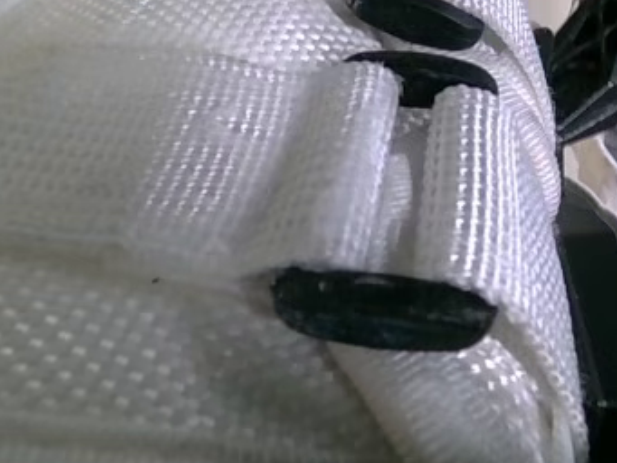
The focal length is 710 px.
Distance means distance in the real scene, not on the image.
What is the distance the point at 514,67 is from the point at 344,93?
22mm

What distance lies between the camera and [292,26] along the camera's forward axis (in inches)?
2.65

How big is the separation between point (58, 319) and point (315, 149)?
0.02 meters

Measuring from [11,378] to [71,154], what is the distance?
18 millimetres

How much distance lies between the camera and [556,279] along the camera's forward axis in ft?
0.19

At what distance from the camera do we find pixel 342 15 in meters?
0.07

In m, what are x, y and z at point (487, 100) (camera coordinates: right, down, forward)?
(0.016, -0.012, 0.062)

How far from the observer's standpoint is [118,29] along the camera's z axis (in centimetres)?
6.9

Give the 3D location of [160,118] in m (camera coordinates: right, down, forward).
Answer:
(-0.012, -0.010, 0.061)

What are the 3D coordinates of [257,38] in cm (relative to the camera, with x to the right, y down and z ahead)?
(-0.5, -1.8, 6.6)

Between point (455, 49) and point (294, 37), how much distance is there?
1.7 centimetres

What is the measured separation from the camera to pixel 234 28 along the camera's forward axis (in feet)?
0.22

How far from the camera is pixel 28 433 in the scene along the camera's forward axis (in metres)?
0.05

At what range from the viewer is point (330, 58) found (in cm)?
6.6

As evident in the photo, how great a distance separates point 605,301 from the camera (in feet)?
0.20

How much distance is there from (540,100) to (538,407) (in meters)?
0.03

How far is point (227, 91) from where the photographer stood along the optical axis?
6.3 cm
